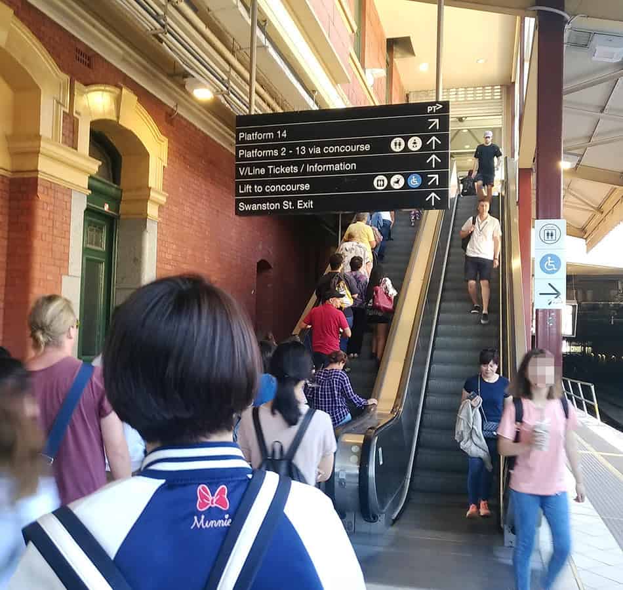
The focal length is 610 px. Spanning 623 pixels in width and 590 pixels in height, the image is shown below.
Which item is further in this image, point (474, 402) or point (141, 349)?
point (474, 402)

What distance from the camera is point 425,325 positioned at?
25.7 ft

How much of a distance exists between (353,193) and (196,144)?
3.63 metres

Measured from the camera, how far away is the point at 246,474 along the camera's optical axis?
85cm

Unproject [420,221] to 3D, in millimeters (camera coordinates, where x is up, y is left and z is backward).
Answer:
(1379, -2059, -11438)

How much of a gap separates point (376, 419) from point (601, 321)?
21.2m

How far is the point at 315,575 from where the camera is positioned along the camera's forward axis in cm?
79

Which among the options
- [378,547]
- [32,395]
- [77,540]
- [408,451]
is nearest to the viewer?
[77,540]

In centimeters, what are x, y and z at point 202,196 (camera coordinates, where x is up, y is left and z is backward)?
(137, 152, -845)

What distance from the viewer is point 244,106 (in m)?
7.46

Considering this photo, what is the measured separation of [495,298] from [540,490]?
6101 millimetres

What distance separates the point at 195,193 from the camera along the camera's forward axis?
27.1 feet

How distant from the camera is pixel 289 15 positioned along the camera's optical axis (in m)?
8.15

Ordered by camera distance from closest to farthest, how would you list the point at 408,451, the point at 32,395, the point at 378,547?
the point at 32,395, the point at 378,547, the point at 408,451

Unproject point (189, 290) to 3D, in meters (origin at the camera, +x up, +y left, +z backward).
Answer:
(0.01, 0.19, -0.93)

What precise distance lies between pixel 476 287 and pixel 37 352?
7037mm

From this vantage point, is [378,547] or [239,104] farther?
[239,104]

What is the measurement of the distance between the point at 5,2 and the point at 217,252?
4488mm

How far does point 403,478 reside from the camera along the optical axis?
588 centimetres

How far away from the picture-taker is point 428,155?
17.5 feet

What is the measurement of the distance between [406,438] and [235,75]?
179 inches

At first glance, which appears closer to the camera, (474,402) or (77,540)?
(77,540)

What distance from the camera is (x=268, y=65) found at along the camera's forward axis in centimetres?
756
